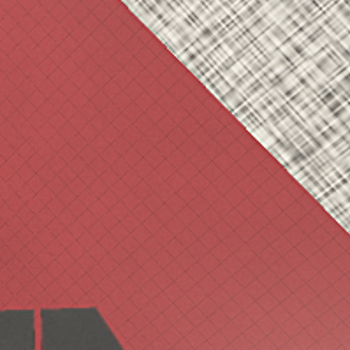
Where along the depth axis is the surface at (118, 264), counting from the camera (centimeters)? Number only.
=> 35
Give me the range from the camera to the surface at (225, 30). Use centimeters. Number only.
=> 33
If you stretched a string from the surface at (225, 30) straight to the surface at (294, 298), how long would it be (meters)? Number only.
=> 0.14
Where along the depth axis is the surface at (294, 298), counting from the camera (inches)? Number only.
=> 14
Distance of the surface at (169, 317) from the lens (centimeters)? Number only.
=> 35
